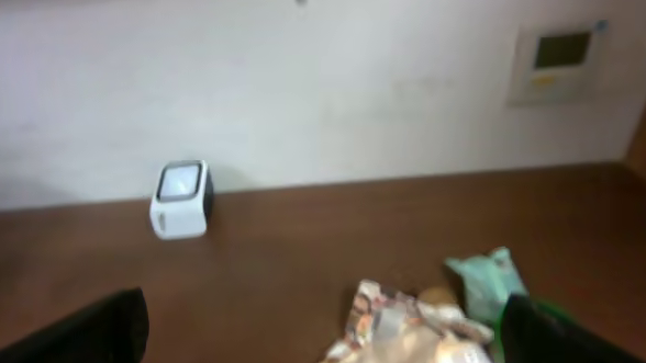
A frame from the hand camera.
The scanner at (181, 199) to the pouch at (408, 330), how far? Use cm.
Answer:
41.0 centimetres
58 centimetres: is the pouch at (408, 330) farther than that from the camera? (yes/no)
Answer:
no
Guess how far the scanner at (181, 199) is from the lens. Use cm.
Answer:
58.3 centimetres
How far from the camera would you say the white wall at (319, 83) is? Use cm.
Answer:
60.7 centimetres
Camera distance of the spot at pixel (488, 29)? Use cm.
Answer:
55.9 centimetres
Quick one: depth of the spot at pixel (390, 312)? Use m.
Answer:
0.389 metres
